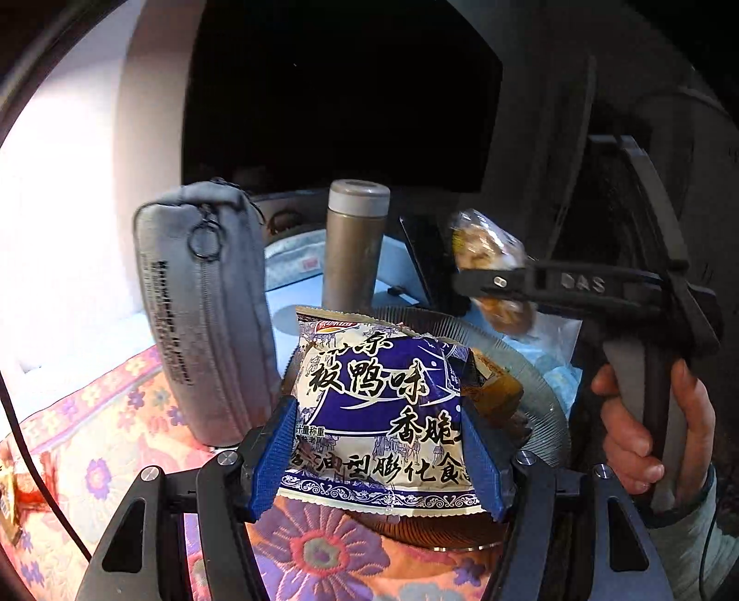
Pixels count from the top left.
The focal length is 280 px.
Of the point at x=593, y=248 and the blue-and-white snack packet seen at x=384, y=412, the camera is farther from the point at x=593, y=248.
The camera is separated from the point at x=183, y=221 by 13.2 centimeters.
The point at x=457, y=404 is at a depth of 11.2 centimeters.
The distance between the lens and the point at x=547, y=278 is 11.5 centimeters.
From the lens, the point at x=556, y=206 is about 117.0 centimeters away.
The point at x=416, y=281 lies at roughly 48.2 centimeters from the camera.
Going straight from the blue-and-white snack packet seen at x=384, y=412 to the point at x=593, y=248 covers 160.1 centimeters.
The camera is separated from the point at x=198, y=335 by 15.6 centimeters.
